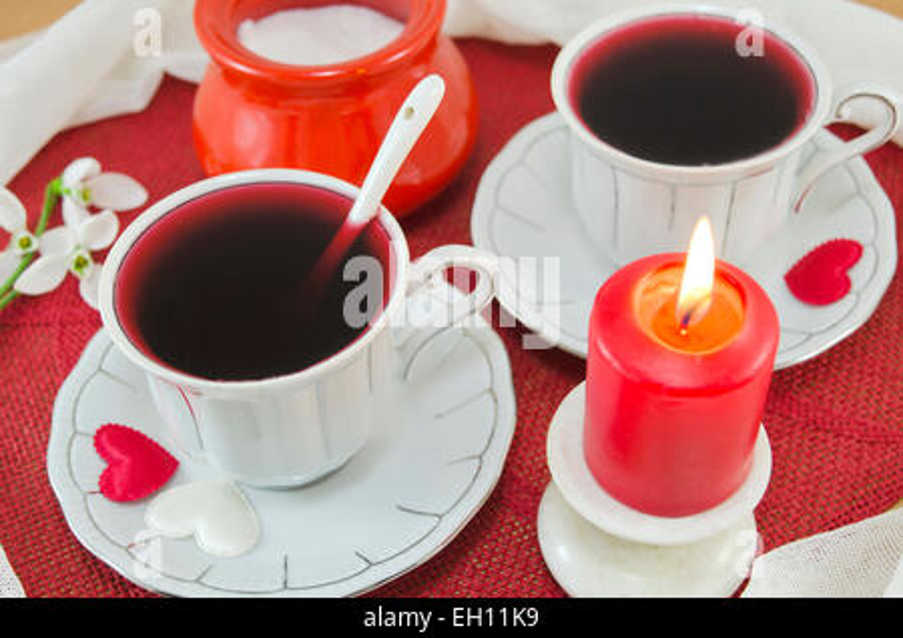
Next: overall length of the red candle. In cm, please. Tell me briefly.
=> Somewhere around 8.1 cm.
Can I get the width of the red candle? In cm, please. Tell me briefly.
=> Just about 4.9 cm.
Give your best guess for how wide the white cup with dark red tea at (273, 322) is. In cm, please. Tell me briefly.
=> Looks like 9.7 cm.
